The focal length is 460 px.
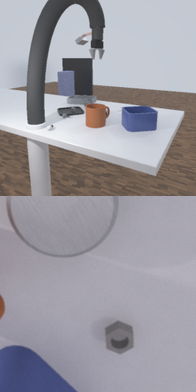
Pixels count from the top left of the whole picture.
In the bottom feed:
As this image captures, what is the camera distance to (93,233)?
0.354 metres

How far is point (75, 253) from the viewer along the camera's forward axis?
0.362 meters

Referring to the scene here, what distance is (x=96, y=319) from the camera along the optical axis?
432 mm

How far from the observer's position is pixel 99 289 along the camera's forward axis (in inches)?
16.40

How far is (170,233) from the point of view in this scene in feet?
1.288

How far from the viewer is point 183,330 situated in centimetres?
43.9

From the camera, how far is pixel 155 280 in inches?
16.28

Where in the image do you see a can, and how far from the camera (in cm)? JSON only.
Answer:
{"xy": [63, 199], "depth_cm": 34.0}

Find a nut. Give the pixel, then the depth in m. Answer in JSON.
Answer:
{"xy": [121, 344], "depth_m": 0.438}

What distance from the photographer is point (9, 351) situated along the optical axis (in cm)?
43.6
